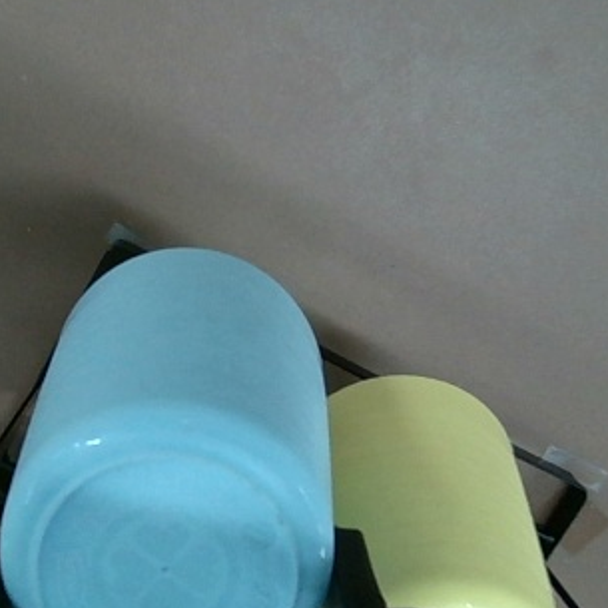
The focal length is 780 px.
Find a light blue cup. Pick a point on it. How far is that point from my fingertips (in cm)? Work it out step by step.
Where the fingertips would meet: pixel (177, 565), depth ≈ 16.4 cm
Light blue cup: pixel (168, 525), depth ≈ 13.0 cm
Forward = object depth − fingertip depth = 13.0 − 16.4 = -3.4 cm
Right of the fingertips ≈ 0.1 cm
Down from the fingertips ≈ -2.0 cm
Distance = √(forward² + right² + down²) = √((-3.4)² + 0.1² + (-2.0)²) = 3.9 cm
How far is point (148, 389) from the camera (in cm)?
13.4
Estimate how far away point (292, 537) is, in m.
0.131
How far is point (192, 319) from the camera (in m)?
0.159
